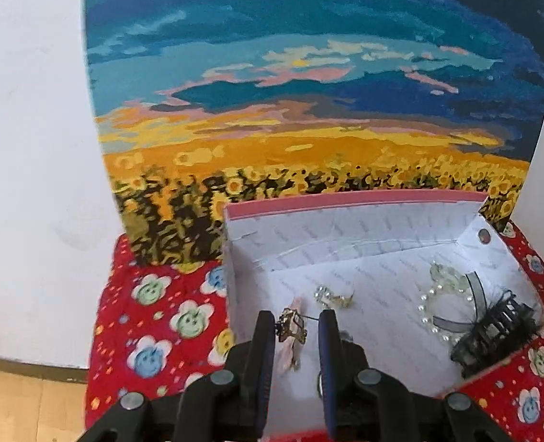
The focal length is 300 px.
Does the camera see pixel (82, 334) at a greater distance than pixel (283, 71)? Reply YES or NO. Answer: YES
So how far is pixel (430, 280) from pixel (352, 1) in centimetres? Answer: Approximately 27.5 centimetres.
Depth to pixel (354, 403), please. Measure in centimetres. Answer: It's about 6.6 centimetres away.
Estimate depth: pixel (352, 1). Measure in centimetres. Answer: The camera is 17.6 centimetres from pixel (352, 1).
